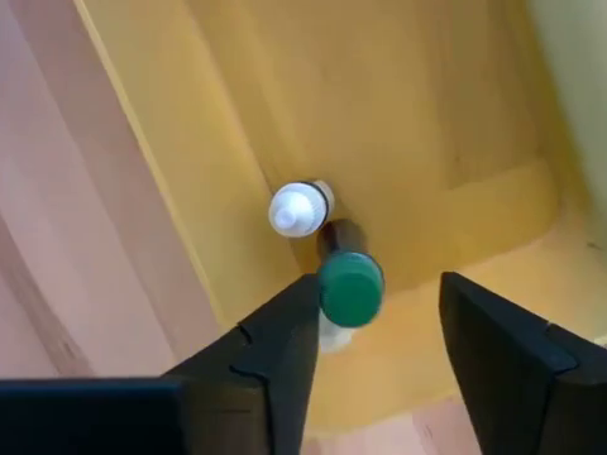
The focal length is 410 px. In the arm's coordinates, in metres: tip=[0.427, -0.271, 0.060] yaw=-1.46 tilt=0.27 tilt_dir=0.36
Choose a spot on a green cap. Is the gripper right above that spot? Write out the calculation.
Green cap: pixel (352, 290)
Going straight down, the gripper lands at: (388, 297)
Error right in the picture: about -0.009 m
Error up in the picture: about 0.002 m
Picture right, in the arm's axes = (cos(yaw), sin(yaw)) = (cos(-1.46), sin(-1.46)) = (0.111, -0.994)
Picture up, in the arm's axes = (-sin(yaw), cos(yaw)) = (0.994, 0.111)
Move = error right * picture right + error up * picture up = -0.009 * (0.111, -0.994) + 0.002 * (0.994, 0.111) = (0.001, 0.009) m
Target = tip + move = (0.427, -0.271) + (0.001, 0.009) = (0.428, -0.262) m
Distance to move = sqrt(0.001^2 + 0.009^2) = 0.009 m
Lined up (within 0.02 m)? 0.009 < 0.02, so yes
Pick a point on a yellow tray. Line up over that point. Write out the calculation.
Yellow tray: pixel (605, 139)
Going straight down, the gripper lands at: (388, 297)
Error right in the picture: about 0.069 m
Error up in the picture: about 0.044 m
Picture right, in the arm's axes = (cos(yaw), sin(yaw)) = (cos(-1.46), sin(-1.46)) = (0.111, -0.994)
Picture up, in the arm's axes = (-sin(yaw), cos(yaw)) = (0.994, 0.111)
Move = error right * picture right + error up * picture up = 0.069 * (0.111, -0.994) + 0.044 * (0.994, 0.111) = (0.051, -0.064) m
Target = tip + move = (0.427, -0.271) + (0.051, -0.064) = (0.478, -0.335) m
Distance to move = sqrt(0.051^2 + (-0.064)^2) = 0.082 m
Lined up already (within 0.02 m)? 0.082 >= 0.02, so no
